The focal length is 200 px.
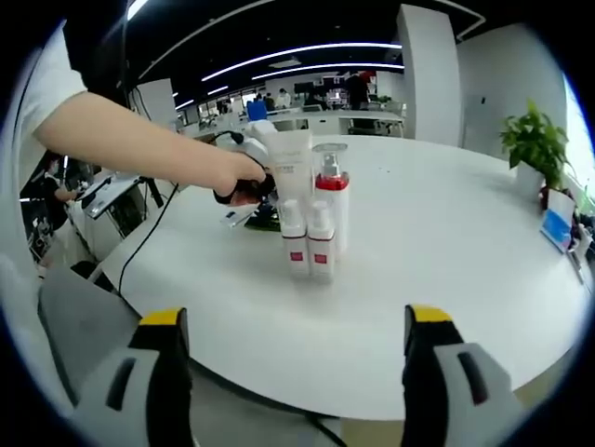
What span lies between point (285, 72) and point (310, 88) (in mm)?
1121

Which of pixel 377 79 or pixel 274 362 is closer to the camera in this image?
pixel 274 362

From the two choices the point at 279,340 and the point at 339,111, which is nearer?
the point at 279,340

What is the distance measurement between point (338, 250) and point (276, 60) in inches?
225.26

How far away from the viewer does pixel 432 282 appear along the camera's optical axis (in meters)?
0.217

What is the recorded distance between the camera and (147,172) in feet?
0.595

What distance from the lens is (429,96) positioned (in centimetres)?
163.9

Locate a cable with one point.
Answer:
(142,243)

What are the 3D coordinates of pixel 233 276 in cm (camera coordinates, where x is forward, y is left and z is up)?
(28.6, 9.7, -8.4)

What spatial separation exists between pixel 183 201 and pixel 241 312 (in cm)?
48.4

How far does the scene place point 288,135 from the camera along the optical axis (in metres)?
0.211

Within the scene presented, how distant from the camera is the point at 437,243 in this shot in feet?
0.897

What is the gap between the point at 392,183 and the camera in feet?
1.533

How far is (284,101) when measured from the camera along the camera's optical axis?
174.41 inches

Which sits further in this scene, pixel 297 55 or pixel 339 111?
pixel 297 55

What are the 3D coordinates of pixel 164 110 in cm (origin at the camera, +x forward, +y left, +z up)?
(300.5, 287.5, 244.0)

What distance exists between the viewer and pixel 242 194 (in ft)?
1.041

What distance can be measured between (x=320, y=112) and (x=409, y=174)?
295.4 centimetres
